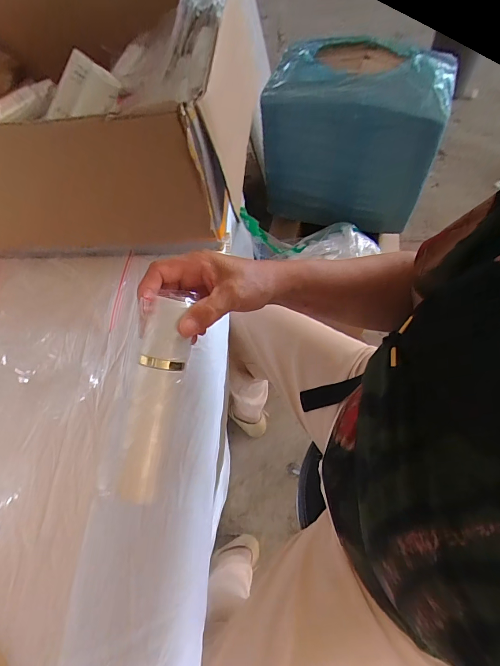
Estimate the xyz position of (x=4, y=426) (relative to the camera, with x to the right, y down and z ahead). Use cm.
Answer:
(-28.0, 10.7, 40.1)

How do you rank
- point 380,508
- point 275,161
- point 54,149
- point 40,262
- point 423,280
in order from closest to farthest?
point 380,508 < point 423,280 < point 54,149 < point 40,262 < point 275,161

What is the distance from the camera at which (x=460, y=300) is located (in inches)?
11.20

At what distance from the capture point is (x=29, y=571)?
0.34m

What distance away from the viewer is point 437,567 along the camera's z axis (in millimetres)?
221

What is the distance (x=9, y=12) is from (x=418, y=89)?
0.97 m

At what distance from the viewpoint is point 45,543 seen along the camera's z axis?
1.166 ft

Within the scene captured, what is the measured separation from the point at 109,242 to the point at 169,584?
1.421ft

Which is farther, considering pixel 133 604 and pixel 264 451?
pixel 264 451

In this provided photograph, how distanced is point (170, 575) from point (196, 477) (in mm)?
98

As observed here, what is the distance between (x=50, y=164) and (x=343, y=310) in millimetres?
370

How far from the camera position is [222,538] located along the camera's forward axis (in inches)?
34.89

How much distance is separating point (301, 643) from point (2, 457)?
39.4cm

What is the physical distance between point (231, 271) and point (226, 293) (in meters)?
0.02

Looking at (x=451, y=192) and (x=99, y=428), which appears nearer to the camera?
(x=99, y=428)

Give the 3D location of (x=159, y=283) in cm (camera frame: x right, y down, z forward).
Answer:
(-7.6, -4.2, 29.5)

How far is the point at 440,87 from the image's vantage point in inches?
30.64

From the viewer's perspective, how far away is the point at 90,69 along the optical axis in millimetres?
475

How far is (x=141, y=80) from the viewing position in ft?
1.67

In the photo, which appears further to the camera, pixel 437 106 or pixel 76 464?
pixel 437 106

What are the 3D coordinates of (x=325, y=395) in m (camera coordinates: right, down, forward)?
(0.118, 0.098, 0.550)

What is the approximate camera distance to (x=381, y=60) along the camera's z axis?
854 millimetres

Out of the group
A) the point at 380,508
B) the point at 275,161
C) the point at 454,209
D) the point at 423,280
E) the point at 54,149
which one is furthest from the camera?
the point at 454,209
